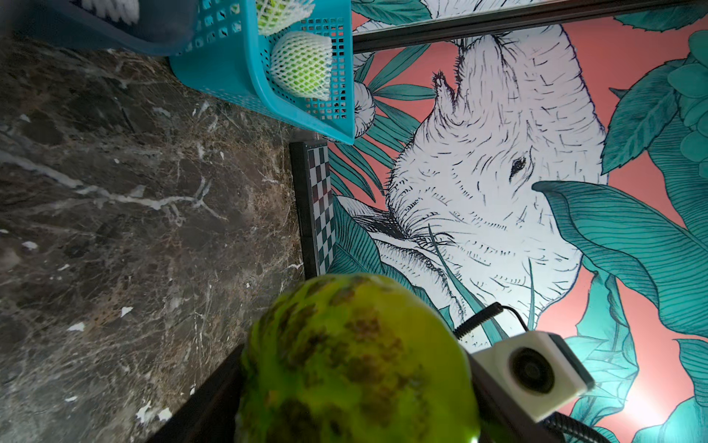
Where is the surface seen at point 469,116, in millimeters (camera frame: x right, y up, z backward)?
(301, 228, -615)

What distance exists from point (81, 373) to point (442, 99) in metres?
0.726

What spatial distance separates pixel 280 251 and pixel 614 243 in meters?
0.712

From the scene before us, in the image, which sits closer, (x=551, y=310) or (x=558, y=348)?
(x=558, y=348)

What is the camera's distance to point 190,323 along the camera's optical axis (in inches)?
9.44

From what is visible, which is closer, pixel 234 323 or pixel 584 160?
pixel 234 323

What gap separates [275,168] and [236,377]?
35.0 cm

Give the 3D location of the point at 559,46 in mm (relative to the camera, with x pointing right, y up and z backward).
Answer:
(489, 363, -570)

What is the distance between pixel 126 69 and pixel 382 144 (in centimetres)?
55.0

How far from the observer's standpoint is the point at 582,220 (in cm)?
56.1

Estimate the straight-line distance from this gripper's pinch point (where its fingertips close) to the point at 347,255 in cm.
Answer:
60.1

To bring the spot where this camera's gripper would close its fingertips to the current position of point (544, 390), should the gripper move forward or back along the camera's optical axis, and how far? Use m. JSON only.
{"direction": "forward", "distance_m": 0.043}

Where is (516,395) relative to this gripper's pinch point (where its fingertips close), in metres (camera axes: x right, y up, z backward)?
(0.098, -0.048, -0.049)

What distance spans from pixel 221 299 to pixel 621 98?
2.796 ft

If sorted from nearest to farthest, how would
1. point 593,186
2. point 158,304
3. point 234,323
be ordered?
1. point 158,304
2. point 234,323
3. point 593,186

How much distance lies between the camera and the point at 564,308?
0.574 meters

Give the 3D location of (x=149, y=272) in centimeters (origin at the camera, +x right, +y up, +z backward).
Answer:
(-16.0, -4.3, -20.1)

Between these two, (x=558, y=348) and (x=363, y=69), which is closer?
(x=558, y=348)

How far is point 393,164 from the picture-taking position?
2.162 feet

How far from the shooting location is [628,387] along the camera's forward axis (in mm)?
551

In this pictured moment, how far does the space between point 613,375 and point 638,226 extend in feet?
1.038

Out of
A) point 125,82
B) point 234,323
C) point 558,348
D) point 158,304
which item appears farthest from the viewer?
point 234,323

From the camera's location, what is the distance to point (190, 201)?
0.240 m

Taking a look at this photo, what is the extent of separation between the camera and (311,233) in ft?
1.595

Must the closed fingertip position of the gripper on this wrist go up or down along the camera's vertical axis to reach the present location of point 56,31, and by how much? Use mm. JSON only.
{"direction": "up", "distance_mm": 134}

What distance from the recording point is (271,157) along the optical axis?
0.389 m

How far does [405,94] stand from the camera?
64.9cm
